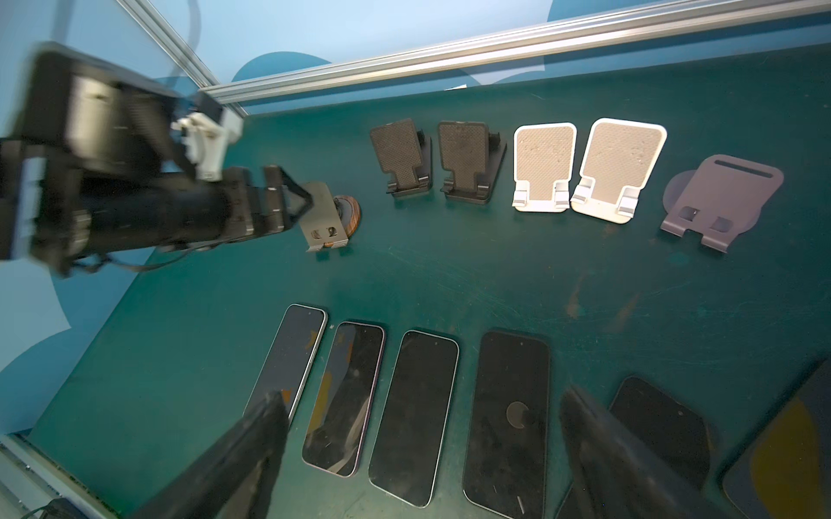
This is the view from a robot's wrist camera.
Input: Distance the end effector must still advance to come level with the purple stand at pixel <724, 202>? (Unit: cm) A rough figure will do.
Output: 22 cm
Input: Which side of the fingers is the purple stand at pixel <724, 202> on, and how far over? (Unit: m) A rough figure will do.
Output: right: 0.31 m
